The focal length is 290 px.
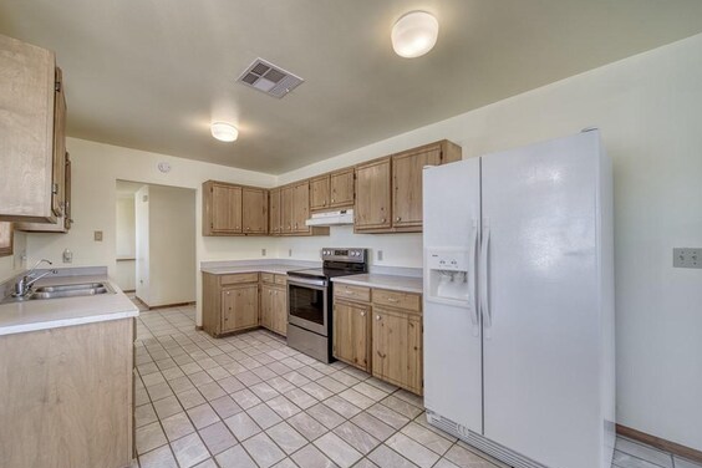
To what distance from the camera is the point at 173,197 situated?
5.79 metres

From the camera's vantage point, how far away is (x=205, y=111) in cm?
279

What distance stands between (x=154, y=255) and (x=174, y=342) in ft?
8.53

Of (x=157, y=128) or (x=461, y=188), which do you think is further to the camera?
(x=157, y=128)

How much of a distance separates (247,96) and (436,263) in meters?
2.11

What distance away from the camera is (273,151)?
13.1 ft

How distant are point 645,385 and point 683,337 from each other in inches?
15.5

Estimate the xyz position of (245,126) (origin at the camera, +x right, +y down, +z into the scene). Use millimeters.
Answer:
(-1137, -1159, 3138)

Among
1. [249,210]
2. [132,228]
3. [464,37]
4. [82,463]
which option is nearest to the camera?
[82,463]

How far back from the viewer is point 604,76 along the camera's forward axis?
2.13 m

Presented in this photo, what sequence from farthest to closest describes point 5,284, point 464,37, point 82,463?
point 5,284 → point 464,37 → point 82,463

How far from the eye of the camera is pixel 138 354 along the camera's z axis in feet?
10.9

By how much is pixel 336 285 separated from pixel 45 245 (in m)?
3.38

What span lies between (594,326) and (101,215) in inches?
193

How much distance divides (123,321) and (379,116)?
264cm

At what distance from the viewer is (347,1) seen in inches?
61.7

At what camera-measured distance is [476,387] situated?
1812 millimetres

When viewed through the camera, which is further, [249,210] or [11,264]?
[249,210]

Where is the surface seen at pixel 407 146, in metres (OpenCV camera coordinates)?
(0.65, -1.00, 3.34)

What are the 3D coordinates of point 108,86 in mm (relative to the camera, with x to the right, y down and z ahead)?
(-1965, -1193, 2357)

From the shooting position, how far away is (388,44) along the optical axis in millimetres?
1874

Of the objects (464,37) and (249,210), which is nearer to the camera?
(464,37)

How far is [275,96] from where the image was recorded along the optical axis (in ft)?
8.28
